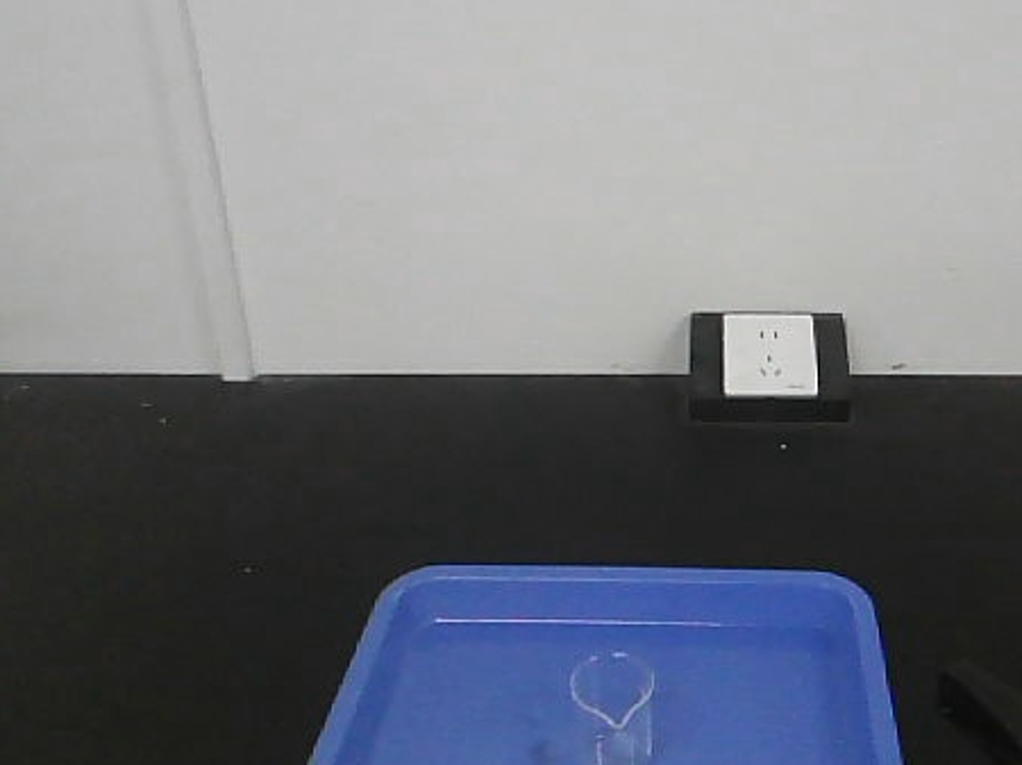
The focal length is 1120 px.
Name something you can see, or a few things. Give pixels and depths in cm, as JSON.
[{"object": "blue plastic tray", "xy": [466, 686], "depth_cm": 72.5}]
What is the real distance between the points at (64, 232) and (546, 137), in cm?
45.7
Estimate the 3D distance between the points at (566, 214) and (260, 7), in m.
0.31
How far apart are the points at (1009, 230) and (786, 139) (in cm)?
22.3
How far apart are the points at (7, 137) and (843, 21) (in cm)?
74.2
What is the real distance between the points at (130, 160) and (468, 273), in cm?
31.6
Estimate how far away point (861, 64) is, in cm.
96.7
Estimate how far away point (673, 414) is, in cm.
101.4
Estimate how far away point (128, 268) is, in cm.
105.7
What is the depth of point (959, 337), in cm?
107.2
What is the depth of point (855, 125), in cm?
99.0
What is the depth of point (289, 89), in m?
0.98
